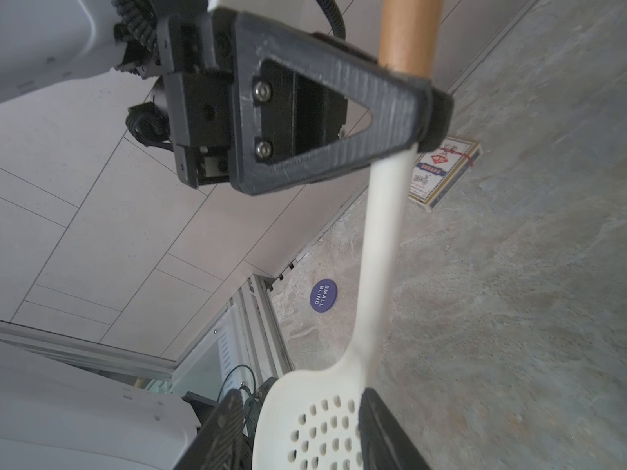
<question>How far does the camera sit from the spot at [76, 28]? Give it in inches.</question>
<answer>5.8 inches</answer>
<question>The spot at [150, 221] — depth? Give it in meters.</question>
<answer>0.428 meters</answer>
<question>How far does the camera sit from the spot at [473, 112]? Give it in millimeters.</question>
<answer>379 millimeters</answer>
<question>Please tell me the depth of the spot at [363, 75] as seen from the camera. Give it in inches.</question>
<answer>3.5 inches</answer>
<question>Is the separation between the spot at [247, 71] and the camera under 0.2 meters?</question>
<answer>Yep</answer>
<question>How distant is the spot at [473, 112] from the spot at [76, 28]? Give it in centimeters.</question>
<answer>42.1 centimeters</answer>
